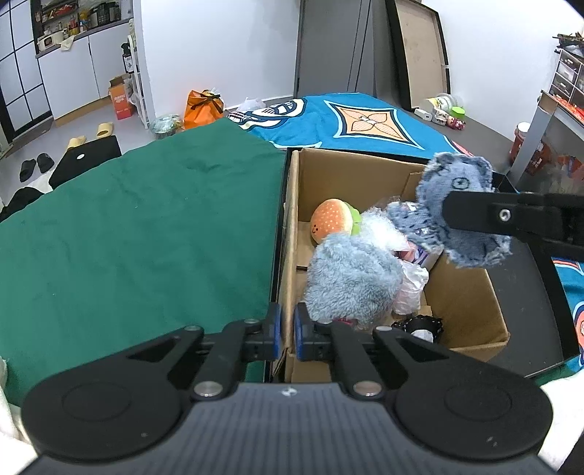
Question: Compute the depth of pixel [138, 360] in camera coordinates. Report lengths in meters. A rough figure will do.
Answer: approx. 0.07 m

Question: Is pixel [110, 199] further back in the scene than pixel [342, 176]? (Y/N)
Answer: Y

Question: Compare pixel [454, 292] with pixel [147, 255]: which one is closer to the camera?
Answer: pixel [454, 292]

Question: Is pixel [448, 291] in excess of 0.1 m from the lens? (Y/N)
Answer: Y

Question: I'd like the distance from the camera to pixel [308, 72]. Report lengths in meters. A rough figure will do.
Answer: approx. 1.43 m

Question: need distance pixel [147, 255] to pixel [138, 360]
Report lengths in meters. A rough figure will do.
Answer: approx. 0.25 m

